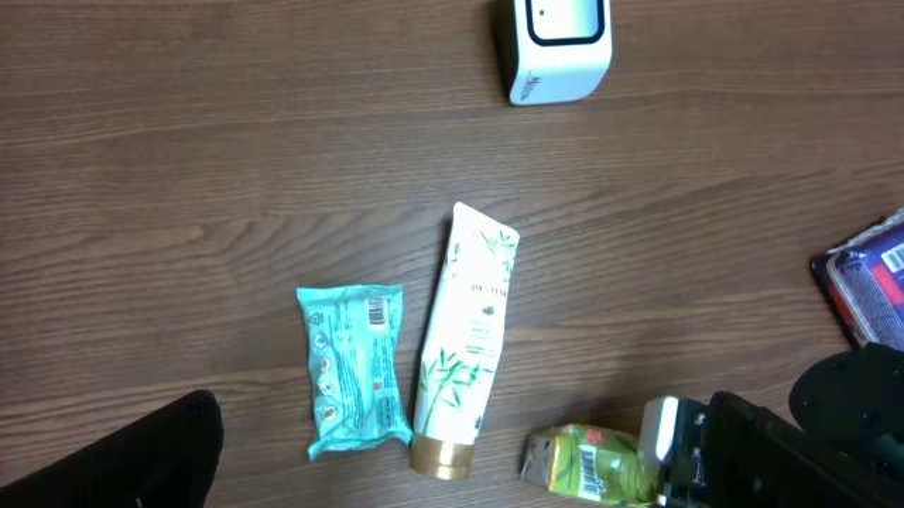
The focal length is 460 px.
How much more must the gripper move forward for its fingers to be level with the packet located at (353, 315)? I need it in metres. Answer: 0.237
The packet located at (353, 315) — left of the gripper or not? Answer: yes
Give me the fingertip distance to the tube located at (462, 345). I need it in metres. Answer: 0.268
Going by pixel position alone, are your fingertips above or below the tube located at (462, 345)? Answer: below
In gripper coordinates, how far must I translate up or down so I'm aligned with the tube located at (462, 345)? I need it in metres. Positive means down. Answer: 0.150
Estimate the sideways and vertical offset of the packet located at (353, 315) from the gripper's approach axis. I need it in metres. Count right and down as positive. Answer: -0.081, 0.132
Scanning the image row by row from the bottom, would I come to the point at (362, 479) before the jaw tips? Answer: yes
